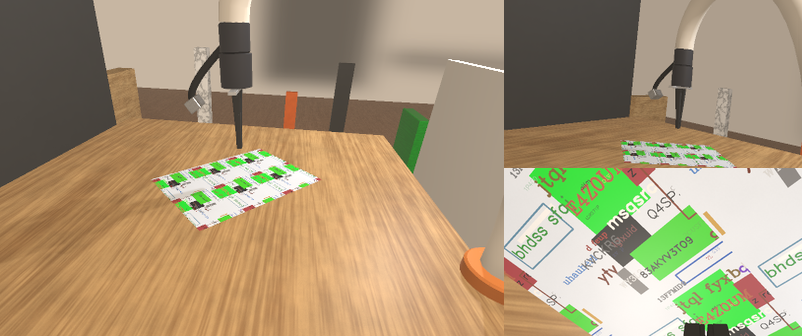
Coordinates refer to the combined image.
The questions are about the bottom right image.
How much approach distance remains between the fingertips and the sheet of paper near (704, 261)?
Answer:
The sheet of paper near (704, 261) is 0.073 m ahead.
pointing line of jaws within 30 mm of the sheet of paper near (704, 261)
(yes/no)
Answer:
yes
